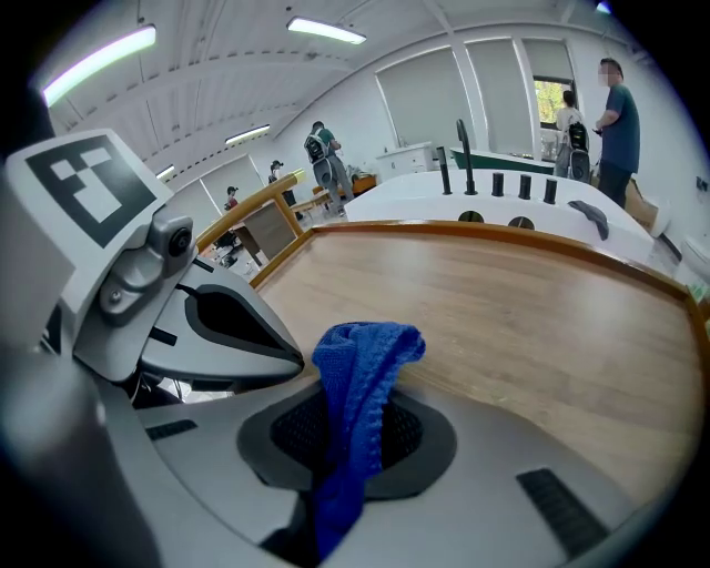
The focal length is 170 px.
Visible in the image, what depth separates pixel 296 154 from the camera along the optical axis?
4.093 metres

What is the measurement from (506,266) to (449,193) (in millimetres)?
655

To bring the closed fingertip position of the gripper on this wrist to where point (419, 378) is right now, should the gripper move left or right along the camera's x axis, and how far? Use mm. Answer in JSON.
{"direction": "right", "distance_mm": 53}

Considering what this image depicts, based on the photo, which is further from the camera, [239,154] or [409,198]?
[239,154]

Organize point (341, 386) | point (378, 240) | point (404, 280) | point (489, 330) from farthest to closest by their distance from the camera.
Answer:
point (378, 240), point (404, 280), point (489, 330), point (341, 386)

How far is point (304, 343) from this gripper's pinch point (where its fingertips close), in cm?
6.9

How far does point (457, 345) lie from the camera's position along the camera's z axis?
0.345 feet

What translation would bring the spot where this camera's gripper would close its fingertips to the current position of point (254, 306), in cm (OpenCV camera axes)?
(-6.9, -4.3, 1.5)

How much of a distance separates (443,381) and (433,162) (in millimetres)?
3911

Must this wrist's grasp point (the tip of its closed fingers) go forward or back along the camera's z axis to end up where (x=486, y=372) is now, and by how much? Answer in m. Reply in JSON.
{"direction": "back", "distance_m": 0.022}

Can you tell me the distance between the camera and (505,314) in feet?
0.333

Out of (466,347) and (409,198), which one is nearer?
(466,347)

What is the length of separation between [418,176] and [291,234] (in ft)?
5.176

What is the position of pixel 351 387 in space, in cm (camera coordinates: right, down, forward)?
(0.0, 4.6, 7.6)

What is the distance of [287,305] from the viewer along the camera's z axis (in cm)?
21.9

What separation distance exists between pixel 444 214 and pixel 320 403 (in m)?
0.797

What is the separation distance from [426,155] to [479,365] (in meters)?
3.572

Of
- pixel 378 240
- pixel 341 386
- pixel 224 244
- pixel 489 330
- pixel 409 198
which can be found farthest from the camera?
pixel 224 244

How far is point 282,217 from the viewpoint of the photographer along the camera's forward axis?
1837 mm

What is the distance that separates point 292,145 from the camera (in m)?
3.921

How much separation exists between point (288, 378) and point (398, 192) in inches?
38.63

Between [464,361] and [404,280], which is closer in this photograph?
[464,361]

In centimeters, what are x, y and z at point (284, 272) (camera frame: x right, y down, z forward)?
(-12.2, -3.8, 29.4)

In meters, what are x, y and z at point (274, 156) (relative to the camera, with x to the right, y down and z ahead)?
(-2.497, -4.456, 4.323)

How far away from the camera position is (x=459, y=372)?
0.093m

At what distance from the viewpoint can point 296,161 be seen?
13.971 ft

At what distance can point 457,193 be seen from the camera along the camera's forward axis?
56.1cm
